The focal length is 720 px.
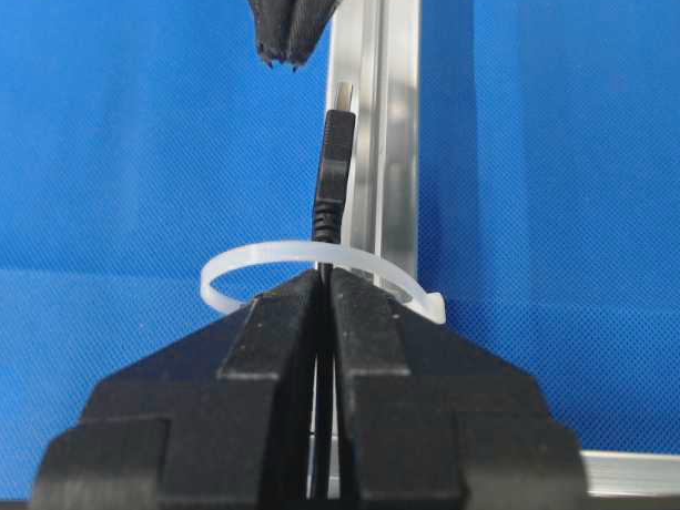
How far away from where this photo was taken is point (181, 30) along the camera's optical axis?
10.81 inches

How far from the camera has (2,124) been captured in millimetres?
259

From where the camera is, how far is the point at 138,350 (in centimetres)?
22.4

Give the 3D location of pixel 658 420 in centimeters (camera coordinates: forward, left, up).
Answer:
(21.3, -9.4, -4.9)

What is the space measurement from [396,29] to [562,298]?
0.345 ft

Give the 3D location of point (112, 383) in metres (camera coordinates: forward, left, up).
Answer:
(0.080, 0.025, -0.014)

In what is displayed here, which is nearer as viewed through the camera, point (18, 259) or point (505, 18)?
point (18, 259)

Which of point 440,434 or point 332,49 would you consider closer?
point 440,434

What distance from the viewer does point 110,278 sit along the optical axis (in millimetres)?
234

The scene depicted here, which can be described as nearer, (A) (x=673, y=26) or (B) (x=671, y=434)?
(B) (x=671, y=434)

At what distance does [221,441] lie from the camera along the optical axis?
0.070m

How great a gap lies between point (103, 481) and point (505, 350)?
0.572 ft

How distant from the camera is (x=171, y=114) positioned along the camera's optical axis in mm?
260

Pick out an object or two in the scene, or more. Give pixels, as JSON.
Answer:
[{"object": "wire", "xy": [332, 174]}]

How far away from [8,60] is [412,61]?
0.153 metres

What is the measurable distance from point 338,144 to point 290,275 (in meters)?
0.073

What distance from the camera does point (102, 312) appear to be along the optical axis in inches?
9.05

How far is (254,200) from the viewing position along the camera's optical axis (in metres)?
0.246
